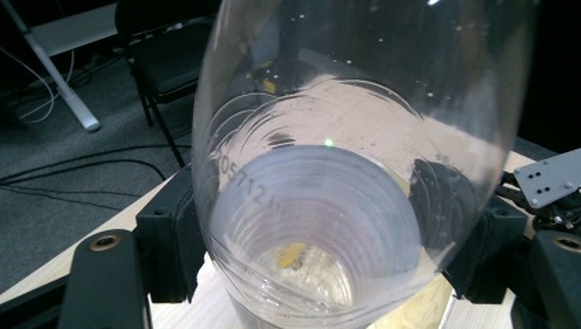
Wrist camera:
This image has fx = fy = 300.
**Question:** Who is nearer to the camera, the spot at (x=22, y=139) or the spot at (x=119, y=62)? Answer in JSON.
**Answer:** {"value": "spot at (x=22, y=139)"}

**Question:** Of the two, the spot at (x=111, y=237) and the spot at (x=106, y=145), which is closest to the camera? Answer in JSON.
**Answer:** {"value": "spot at (x=111, y=237)"}

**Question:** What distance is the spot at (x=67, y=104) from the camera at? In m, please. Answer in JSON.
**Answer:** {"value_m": 1.65}

